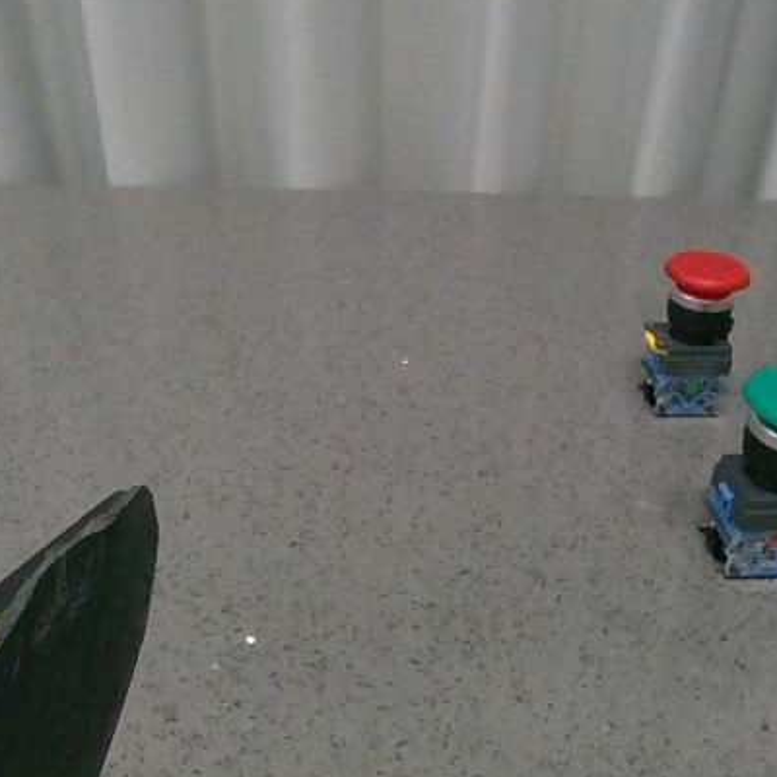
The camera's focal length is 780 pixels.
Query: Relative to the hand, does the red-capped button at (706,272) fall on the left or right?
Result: Right, I think.
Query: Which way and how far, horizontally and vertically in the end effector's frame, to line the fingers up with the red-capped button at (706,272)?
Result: You'd move 0.135 metres right and 0.084 metres down.
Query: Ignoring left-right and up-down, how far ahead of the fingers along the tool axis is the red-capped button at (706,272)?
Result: About 0.245 metres along the axis.
